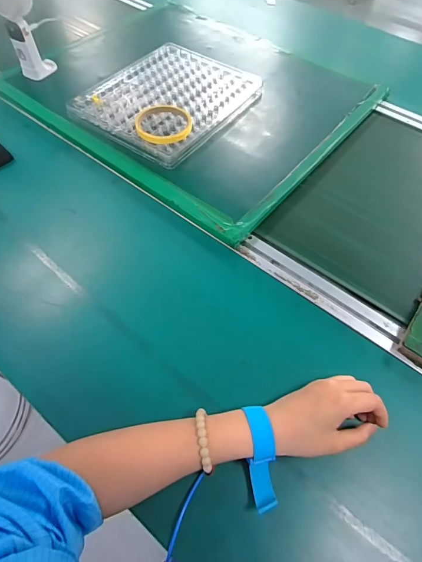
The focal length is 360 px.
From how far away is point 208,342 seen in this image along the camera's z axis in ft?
1.428

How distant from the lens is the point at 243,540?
335mm

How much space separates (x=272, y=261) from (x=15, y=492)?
372 mm

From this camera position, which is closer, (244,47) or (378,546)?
(378,546)

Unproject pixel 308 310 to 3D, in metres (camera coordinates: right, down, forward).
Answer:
(0.122, 0.037, 0.443)

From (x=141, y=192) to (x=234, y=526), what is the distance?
0.443 metres

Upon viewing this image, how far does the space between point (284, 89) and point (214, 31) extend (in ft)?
0.836

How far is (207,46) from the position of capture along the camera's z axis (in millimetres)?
766

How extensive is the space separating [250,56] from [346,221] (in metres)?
0.457

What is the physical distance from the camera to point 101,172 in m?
0.580

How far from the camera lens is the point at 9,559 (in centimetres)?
24.6

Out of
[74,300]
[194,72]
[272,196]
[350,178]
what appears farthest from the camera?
[194,72]

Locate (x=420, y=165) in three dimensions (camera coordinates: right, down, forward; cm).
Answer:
(37.8, -21.0, 62.5)

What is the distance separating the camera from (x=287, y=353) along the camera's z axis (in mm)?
427

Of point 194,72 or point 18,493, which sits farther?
point 194,72

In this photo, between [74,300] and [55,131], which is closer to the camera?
[74,300]

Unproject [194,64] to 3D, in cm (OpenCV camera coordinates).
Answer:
(-3.2, -43.4, 70.2)

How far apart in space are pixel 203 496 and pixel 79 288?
0.286m

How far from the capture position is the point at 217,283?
469 millimetres

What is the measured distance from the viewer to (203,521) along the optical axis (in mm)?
340

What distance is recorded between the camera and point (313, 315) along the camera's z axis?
1.443 ft

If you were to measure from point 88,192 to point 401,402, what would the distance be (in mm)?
522

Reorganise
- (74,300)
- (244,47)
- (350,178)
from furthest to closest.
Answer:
1. (244,47)
2. (350,178)
3. (74,300)
